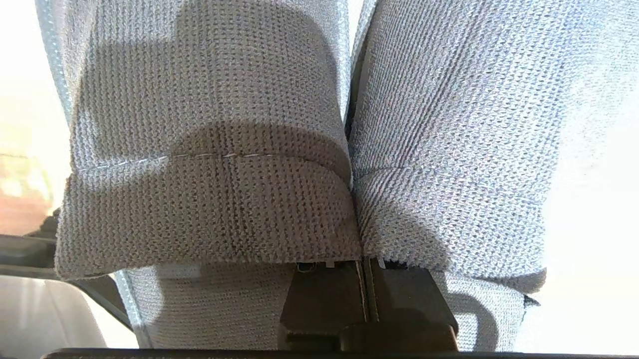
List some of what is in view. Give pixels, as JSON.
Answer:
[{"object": "slippers", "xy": [209, 199]}]

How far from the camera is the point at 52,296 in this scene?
272 millimetres

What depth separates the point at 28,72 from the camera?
0.47 metres

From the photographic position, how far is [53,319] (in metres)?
0.28

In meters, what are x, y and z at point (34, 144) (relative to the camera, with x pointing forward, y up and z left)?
(0.493, 0.053, 0.444)

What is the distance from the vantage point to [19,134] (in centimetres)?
49.0

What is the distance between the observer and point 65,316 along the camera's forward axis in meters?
0.28

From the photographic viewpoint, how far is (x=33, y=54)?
469 mm

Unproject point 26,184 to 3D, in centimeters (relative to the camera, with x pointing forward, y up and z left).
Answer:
(50.2, -1.0, 46.5)

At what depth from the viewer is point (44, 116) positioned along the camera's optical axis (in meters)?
0.49

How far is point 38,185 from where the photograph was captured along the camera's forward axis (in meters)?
0.50

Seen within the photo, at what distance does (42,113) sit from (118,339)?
0.40 metres
